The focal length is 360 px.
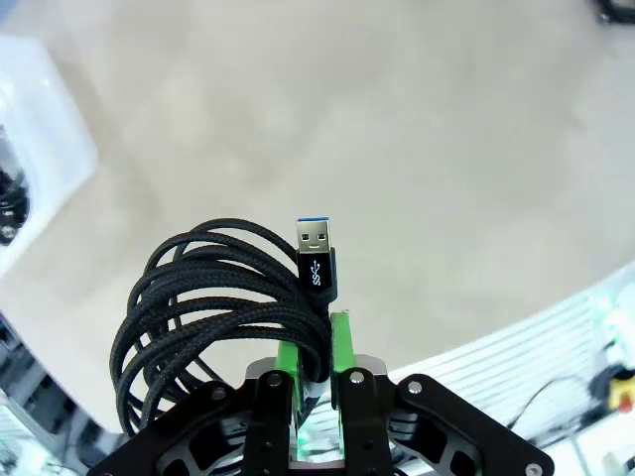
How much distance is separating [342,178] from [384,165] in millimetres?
38

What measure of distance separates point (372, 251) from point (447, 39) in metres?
0.204

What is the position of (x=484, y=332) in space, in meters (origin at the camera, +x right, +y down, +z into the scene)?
(0.192, 0.101, 0.376)

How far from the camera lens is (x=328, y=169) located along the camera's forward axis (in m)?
0.305

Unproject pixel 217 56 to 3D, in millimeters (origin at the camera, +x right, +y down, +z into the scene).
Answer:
(-84, -158, 266)

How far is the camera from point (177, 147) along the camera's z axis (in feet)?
0.992

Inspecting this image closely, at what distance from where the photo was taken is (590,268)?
33.3 centimetres

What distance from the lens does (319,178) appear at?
310 mm

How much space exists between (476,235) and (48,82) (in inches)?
17.30

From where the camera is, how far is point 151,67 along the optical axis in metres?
0.270

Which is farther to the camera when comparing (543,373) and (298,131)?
(543,373)

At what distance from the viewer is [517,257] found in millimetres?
332

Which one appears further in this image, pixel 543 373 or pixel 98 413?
pixel 543 373

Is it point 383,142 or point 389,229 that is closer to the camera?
point 383,142

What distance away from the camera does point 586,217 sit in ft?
1.009

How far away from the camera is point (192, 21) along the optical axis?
25.2 centimetres

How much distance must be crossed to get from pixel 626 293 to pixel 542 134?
461mm
